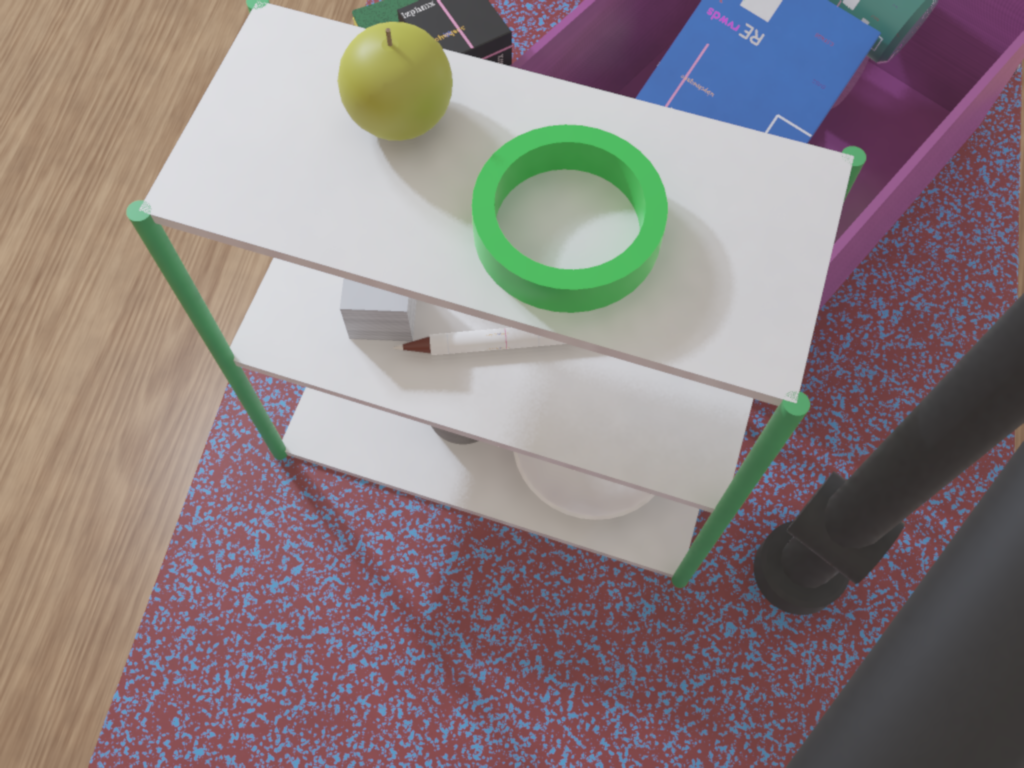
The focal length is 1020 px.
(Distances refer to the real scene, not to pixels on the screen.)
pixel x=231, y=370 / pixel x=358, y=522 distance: 7.9 in
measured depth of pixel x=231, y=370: 27.9 in
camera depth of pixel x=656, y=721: 31.0 in
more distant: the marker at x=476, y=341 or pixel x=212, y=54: pixel x=212, y=54
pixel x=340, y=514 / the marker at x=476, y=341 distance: 9.5 in
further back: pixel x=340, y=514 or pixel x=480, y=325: pixel x=340, y=514
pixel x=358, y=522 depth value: 33.5 in
